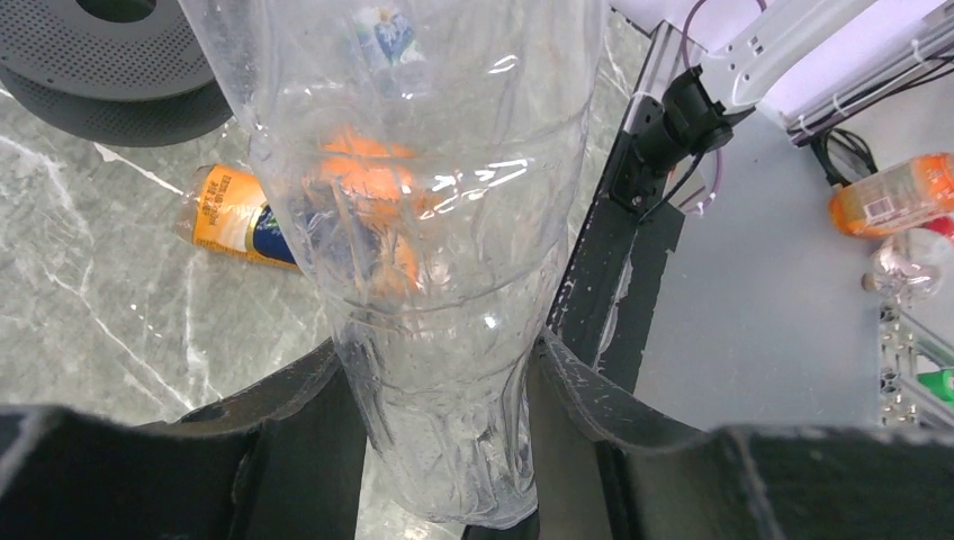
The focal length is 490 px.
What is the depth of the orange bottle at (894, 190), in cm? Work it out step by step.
True span: about 9.2 cm
Opposite edges: (886, 170), (909, 227)
Span in pixels = sqrt((909 - 886)^2 + (227 - 170)^2) = 61 px
Depth = focal length * true span / span in pixels = 490 * 9.2 / 61 = 73.9 cm
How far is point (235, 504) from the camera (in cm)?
5.8
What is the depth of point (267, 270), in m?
0.422
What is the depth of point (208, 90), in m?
0.415
